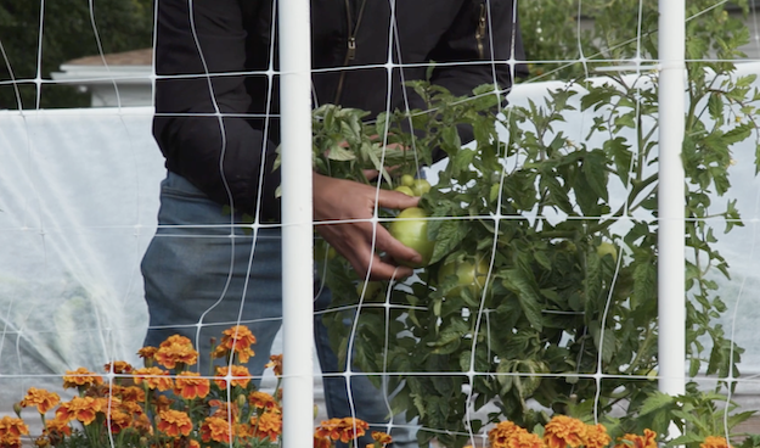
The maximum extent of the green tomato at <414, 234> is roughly 0.2ft.
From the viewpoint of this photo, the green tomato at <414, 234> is 5.1ft away.
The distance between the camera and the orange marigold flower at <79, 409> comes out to 5.5ft.
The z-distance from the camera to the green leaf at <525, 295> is 5.0ft.
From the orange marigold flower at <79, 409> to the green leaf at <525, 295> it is 1.8ft.
